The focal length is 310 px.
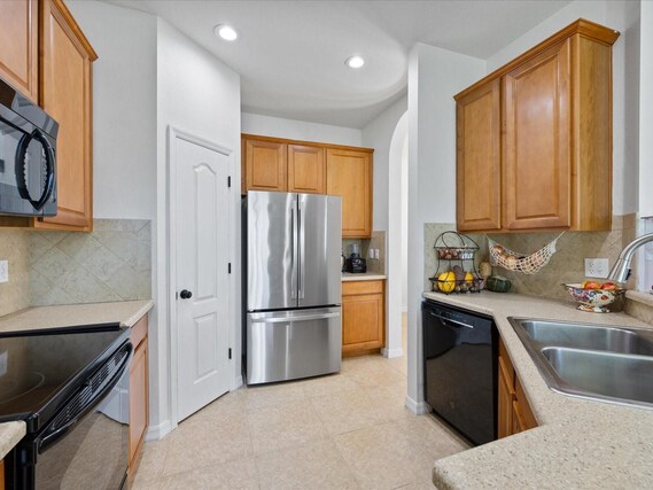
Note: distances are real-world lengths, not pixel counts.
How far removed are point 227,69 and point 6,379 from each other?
256cm

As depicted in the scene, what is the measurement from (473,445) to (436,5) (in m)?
2.73

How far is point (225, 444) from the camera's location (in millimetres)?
1929

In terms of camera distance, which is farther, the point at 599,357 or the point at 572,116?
the point at 572,116

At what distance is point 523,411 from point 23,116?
6.76ft

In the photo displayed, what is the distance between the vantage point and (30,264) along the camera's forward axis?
177 centimetres

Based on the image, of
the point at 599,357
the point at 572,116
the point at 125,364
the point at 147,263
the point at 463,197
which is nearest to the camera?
the point at 599,357

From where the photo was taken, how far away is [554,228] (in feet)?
5.72

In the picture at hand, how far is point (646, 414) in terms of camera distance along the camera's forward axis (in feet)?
2.23

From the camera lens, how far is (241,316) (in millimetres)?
2722

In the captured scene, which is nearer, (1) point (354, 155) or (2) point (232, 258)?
(2) point (232, 258)

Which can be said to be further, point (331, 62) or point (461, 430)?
point (331, 62)

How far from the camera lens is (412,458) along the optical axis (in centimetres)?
181

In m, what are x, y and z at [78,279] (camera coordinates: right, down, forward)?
(-1.52, 0.21, 1.85)

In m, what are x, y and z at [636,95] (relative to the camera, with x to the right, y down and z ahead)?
(1.60, -0.77, 1.60)

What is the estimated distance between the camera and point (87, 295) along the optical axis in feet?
6.12

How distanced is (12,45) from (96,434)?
4.95 ft

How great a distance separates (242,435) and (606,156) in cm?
277

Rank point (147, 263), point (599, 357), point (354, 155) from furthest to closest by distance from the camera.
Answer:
point (354, 155) > point (147, 263) > point (599, 357)

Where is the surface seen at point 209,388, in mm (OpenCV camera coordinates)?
(-921, 1127, 2386)

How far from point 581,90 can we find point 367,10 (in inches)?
52.5

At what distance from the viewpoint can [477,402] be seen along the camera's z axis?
5.80 ft

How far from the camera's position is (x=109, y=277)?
75.0 inches
